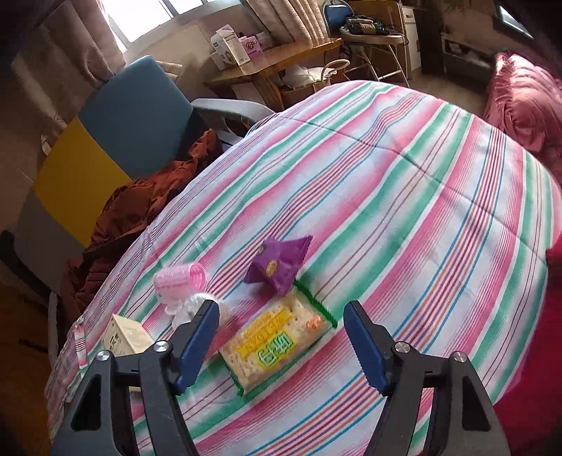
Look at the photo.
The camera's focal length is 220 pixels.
Euclidean distance the surface at (371, 254) to the surface at (254, 189)	17.7 cm
deeper of the surface at (223, 72) and the surface at (259, 151)	The surface at (223, 72)
the surface at (319, 226) depth	22.9 cm
depth of the surface at (332, 217)	22.8 cm
the surface at (371, 254) observed depth	19.2 cm
